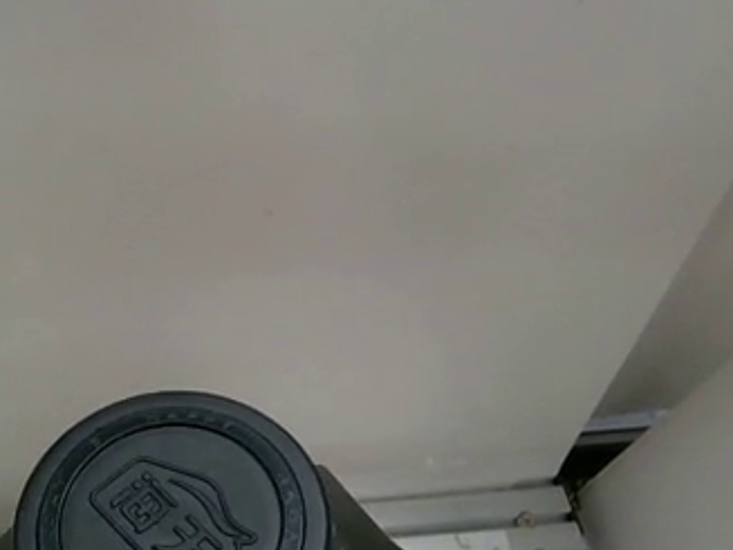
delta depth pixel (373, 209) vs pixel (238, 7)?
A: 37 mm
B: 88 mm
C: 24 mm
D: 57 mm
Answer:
B
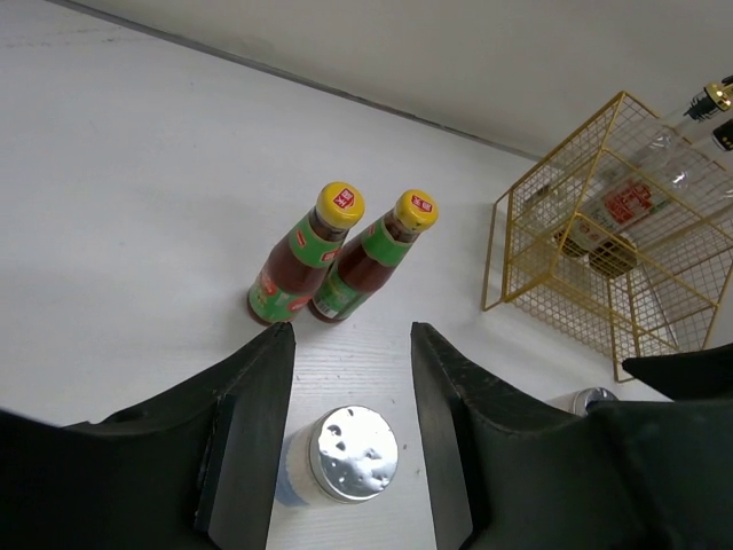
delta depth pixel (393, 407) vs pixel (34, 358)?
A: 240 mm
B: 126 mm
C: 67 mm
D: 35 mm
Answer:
B
